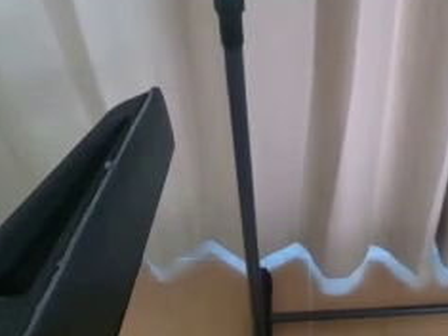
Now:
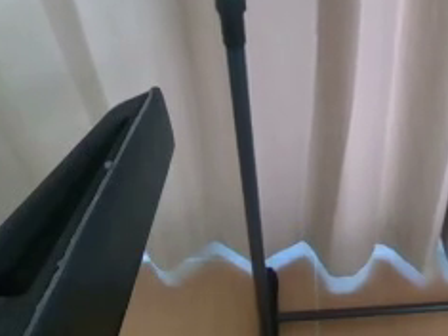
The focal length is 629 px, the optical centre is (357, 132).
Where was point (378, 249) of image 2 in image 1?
[372, 250]
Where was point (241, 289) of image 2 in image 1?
[235, 289]
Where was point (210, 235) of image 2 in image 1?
[205, 234]
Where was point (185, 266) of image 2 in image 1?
[179, 265]
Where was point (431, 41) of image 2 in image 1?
[429, 43]
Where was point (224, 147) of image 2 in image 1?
[219, 147]
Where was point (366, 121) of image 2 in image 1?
[363, 122]
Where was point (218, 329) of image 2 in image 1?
[211, 329]
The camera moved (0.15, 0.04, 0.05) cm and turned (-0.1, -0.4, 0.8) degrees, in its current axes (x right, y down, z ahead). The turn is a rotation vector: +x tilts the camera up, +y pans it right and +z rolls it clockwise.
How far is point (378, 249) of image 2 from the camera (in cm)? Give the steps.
In image 1: (372, 250)
Lens distortion: small
Without the rotation = (372, 250) rotated by (0.1, 0.4, -0.8) degrees = (378, 249)
Shift in x = 378 − 378 = 0 px, too small to triangulate
Depth ≈ 146.7 cm
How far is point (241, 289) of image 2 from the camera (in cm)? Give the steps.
In image 1: (235, 289)
Lens distortion: small
Without the rotation = (235, 289) rotated by (0.1, 0.4, -0.8) degrees = (242, 289)
Shift in x = 242 − 241 = 1 px, too small to triangulate
Depth ≈ 141.3 cm
